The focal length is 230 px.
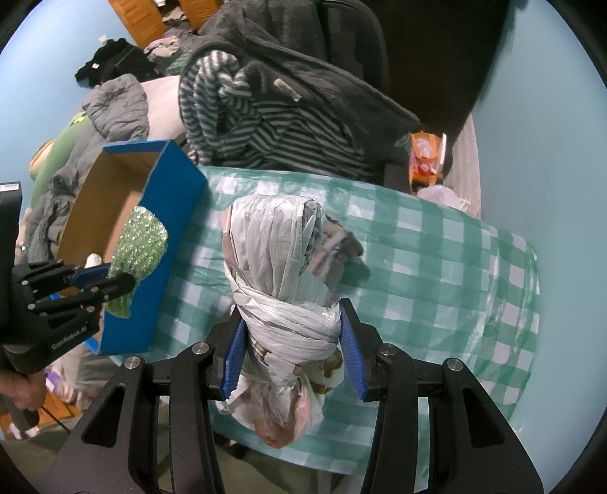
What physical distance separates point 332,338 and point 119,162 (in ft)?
1.673

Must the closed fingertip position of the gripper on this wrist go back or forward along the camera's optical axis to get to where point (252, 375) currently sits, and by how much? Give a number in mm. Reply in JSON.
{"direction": "back", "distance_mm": 28}

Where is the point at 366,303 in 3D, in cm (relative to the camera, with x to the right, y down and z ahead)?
(8.9, 7.0, 27.1)

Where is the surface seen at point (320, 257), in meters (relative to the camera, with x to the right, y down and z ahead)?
(0.028, 0.012, 0.246)

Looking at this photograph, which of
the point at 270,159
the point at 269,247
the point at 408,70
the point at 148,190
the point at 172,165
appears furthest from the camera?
the point at 408,70

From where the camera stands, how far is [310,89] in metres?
0.354

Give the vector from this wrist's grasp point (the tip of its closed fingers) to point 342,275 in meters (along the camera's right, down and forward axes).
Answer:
(0.059, 0.001, 0.157)

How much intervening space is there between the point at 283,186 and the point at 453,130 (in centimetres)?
96.1

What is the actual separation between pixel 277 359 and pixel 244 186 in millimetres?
302

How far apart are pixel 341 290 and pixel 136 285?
22.9 centimetres

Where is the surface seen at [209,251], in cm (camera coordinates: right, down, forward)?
(-12.3, 0.8, 32.7)

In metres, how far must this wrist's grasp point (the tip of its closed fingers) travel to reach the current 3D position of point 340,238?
0.117

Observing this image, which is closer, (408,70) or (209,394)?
(209,394)

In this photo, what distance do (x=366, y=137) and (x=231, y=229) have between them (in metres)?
0.381

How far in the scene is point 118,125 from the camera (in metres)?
0.719

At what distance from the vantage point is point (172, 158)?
273mm

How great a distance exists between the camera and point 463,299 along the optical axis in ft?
0.805

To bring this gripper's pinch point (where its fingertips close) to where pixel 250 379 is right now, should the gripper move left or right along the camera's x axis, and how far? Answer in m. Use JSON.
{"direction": "left", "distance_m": 0.023}

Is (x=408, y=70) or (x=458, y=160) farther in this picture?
(x=458, y=160)

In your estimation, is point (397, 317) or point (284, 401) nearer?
point (284, 401)

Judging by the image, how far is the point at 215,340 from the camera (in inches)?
3.24

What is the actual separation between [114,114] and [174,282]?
1.106 m

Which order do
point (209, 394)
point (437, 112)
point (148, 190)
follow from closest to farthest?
point (209, 394) < point (148, 190) < point (437, 112)

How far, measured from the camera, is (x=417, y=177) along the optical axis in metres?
0.723

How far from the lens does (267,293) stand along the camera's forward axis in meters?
0.096

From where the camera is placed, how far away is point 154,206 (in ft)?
0.871

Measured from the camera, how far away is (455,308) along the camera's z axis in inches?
9.64
